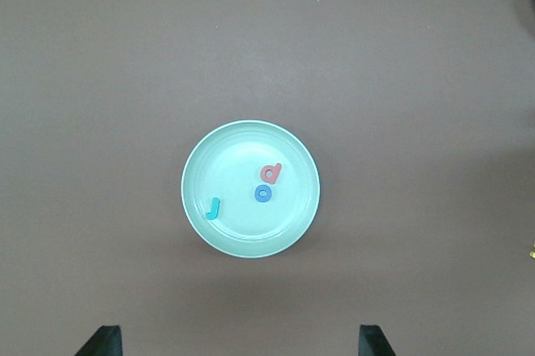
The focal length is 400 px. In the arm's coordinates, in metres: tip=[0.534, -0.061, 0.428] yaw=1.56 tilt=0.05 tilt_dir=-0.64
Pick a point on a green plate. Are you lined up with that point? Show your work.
Green plate: at (250, 170)
Going straight down, the gripper lands at: (268, 188)
Gap right in the image ~ -0.025 m
Gap up in the image ~ 0.026 m
Image right, in the arm's axes = (cos(yaw), sin(yaw)) = (cos(1.56), sin(1.56)) = (0.011, 1.000)
Image up, in the arm's axes = (-sin(yaw), cos(yaw)) = (-1.000, 0.011)
Move = gap right * image right + gap up * image up = -0.025 * (0.011, 1.000) + 0.026 * (-1.000, 0.011) = (-0.026, -0.025) m
Goal = tip + move = (0.534, -0.061) + (-0.026, -0.025) = (0.508, -0.086) m
Distance to move = sqrt((-0.026)**2 + (-0.025)**2) = 0.036 m
Lined up (within 0.02 m)? 0.036 >= 0.02, so no
